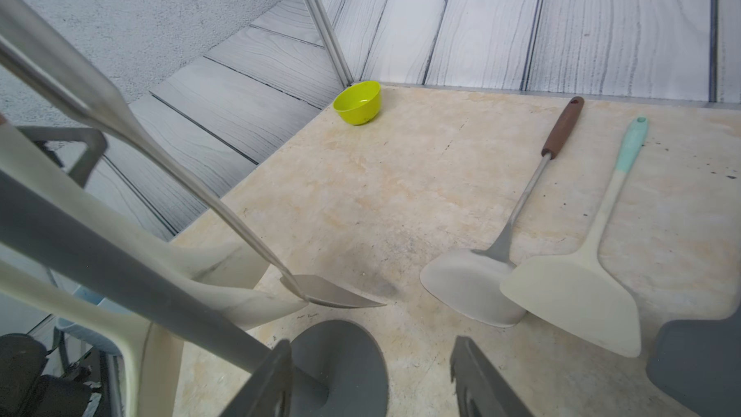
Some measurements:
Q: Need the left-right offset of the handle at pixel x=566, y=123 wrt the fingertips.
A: Right by 25.5 centimetres.
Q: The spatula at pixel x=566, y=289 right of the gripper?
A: Yes.
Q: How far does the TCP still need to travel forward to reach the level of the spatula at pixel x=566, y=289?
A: Roughly 11.7 centimetres.
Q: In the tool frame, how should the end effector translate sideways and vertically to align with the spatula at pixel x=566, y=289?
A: Right by 16.4 centimetres and down by 9.4 centimetres.
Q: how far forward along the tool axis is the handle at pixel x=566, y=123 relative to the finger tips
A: Roughly 31.1 centimetres.
